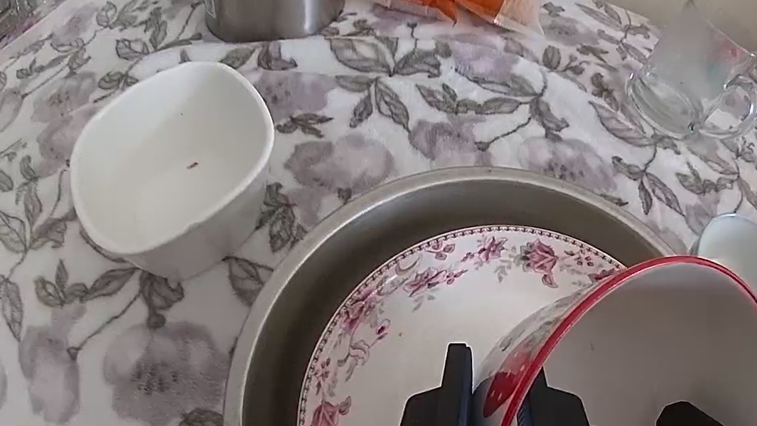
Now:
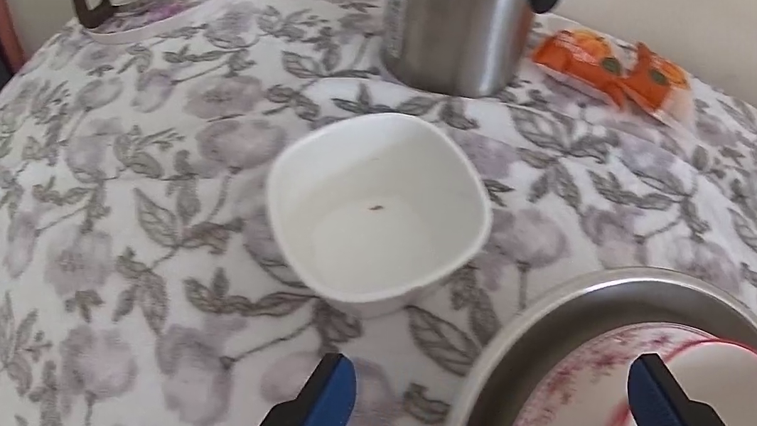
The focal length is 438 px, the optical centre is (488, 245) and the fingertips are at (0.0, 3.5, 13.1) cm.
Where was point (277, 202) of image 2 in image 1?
[80, 179]
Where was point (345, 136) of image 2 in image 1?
[142, 98]
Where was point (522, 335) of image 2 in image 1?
[305, 263]
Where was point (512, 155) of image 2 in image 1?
[328, 84]
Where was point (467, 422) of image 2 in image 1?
[250, 373]
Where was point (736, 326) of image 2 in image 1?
[592, 220]
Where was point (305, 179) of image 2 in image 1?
[110, 151]
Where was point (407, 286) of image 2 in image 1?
[183, 229]
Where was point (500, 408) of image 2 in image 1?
[297, 353]
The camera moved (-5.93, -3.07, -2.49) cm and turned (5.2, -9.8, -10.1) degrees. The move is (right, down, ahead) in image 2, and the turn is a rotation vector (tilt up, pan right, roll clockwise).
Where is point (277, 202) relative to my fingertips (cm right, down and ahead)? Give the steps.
Match in image 1: (80, 179)
Lens distortion: too large to triangulate
Depth ~ 20.0 cm
Right of the camera ~ -10.6 cm
Down from the camera ~ -2.1 cm
Offset = (right, down, depth) - fingertips = (-10.6, -2.1, 20.0) - (0.0, 3.5, 13.1) = (-10.6, -5.6, 6.9) cm
Between the fingers? no
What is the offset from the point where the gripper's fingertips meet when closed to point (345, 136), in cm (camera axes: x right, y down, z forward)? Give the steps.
Match in image 1: (142, 98)
Lens distortion: too large to triangulate
Depth ~ 23.6 cm
Right of the camera ~ -8.2 cm
Down from the camera ~ -6.3 cm
Offset = (right, down, depth) - fingertips = (-8.2, -6.3, 23.6) - (0.0, 3.5, 13.1) = (-8.2, -9.8, 10.5) cm
Between the fingers? no
